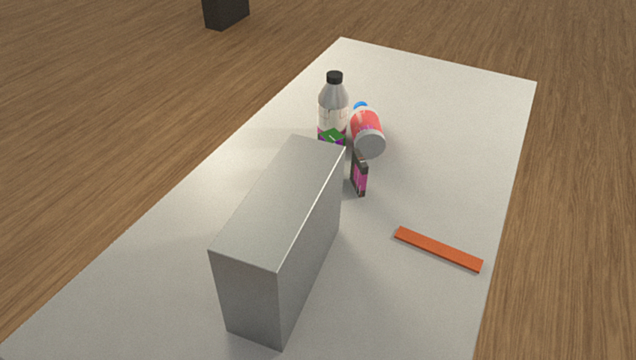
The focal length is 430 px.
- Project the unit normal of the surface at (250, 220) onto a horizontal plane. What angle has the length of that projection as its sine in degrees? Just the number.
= 0
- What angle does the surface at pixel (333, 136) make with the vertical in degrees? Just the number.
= 90
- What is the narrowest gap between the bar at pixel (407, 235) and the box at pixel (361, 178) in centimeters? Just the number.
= 8.4
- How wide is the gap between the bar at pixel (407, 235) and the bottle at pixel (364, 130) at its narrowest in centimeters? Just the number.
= 17.2
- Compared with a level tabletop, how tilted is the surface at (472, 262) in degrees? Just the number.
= 0
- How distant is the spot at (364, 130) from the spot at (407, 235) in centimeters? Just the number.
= 21.8
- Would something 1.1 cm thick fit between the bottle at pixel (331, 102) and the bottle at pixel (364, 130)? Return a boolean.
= False
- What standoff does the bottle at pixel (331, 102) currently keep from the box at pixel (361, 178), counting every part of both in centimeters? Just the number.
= 9.6
